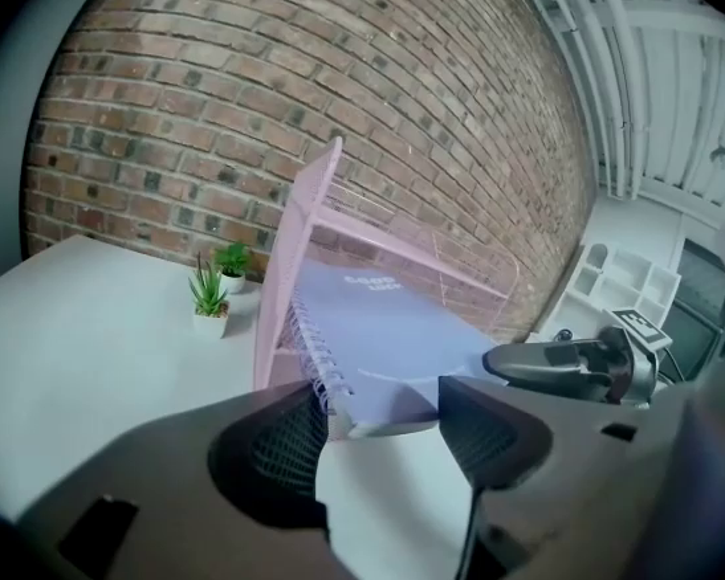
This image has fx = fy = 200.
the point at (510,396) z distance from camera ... 5cm
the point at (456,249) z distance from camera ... 71cm
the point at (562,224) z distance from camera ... 105cm
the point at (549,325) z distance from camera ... 156cm
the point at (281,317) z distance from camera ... 12cm
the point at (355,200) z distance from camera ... 49cm
